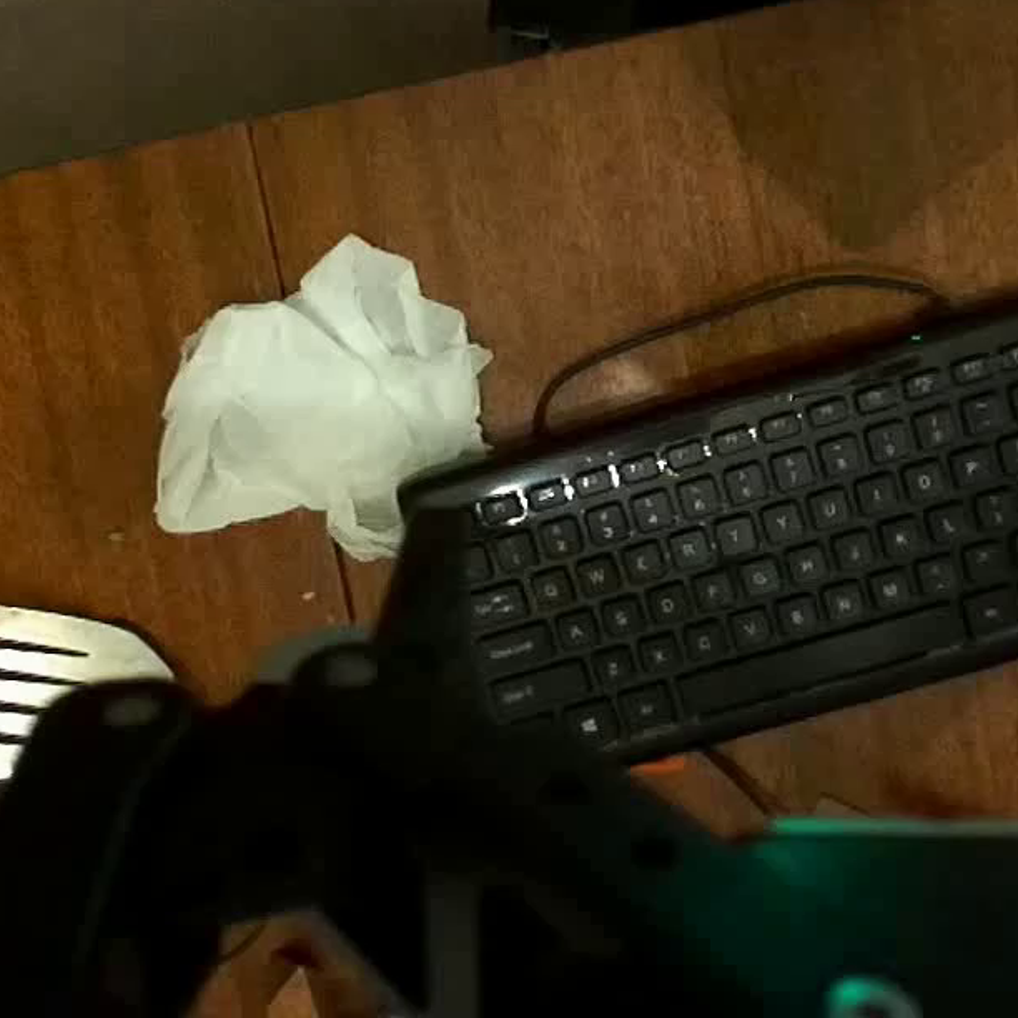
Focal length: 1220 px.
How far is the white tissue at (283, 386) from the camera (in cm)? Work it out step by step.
Real size ≈ 12.4 cm
Endpoints: (178, 371), (478, 415)
Size in the image = √((478 - 178)² + (415 - 371)²) = 303 px
Distance from the camera = focal length · real size / size in the image = 1220 · 12.4 / 303 = 49.9 cm
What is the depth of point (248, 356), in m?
0.496
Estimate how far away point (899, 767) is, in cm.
51.4
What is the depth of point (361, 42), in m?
1.224
